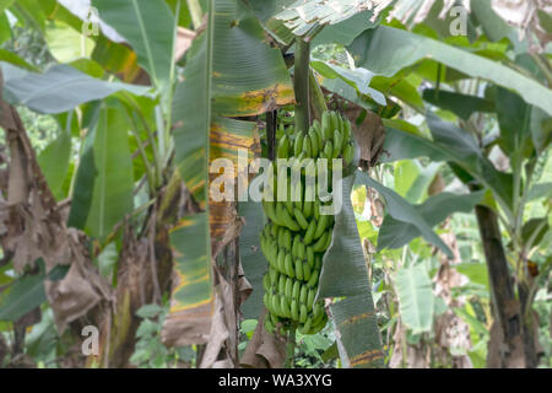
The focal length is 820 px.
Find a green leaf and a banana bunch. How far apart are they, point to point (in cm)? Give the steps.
Green leaf: pixel (353, 287), depth ≈ 324.8 cm
Banana bunch: pixel (299, 230), depth ≈ 320.6 cm
Gap across the image ≈ 31.4 cm
Depth gap = 324.8 − 320.6 = 4.2 cm
Distance = √(gap across the image² + depth gap²) = √(31.4² + 4.2²) = 31.7 cm
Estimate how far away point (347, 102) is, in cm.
359.1
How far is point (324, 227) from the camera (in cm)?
317.8
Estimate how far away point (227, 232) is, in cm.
343.3
